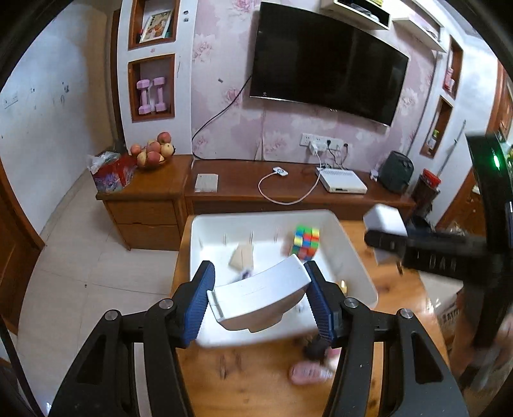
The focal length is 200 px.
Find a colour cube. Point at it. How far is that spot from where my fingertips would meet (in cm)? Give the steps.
Where the fingertips would meet: at (256, 265), depth ≈ 13.1 cm
Colour cube: at (305, 246), depth ≈ 39.5 cm
Ahead = object depth - fingertip depth = 39.5 - 13.1 = 26.4 cm
Right of the fingertips ≈ 9.9 cm
Down from the fingertips ≈ 3.2 cm
Total distance = sqrt(ahead^2 + right^2 + down^2) = sqrt(26.4^2 + 9.9^2 + 3.2^2) = 28.4 cm
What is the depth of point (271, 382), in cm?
23.8
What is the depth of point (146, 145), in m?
1.02
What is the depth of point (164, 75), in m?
0.83
